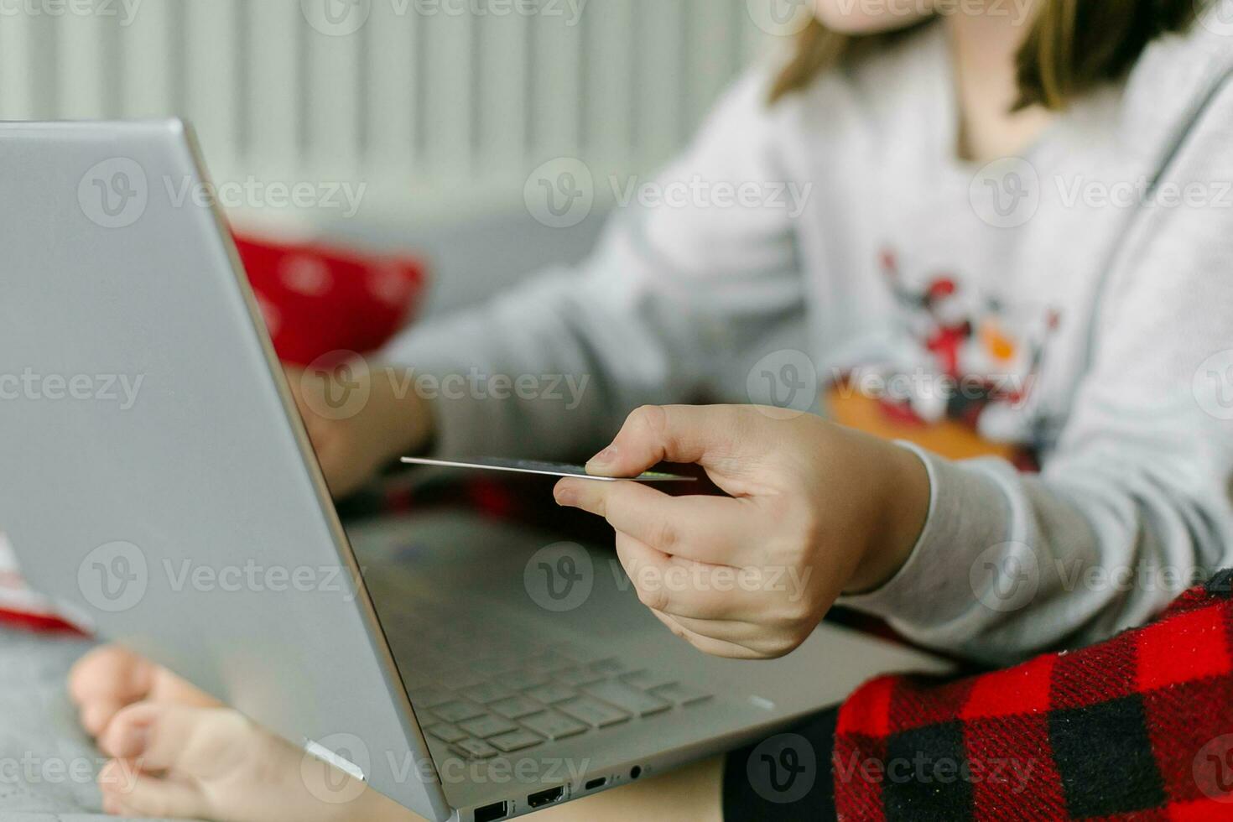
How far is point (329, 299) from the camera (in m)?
0.987
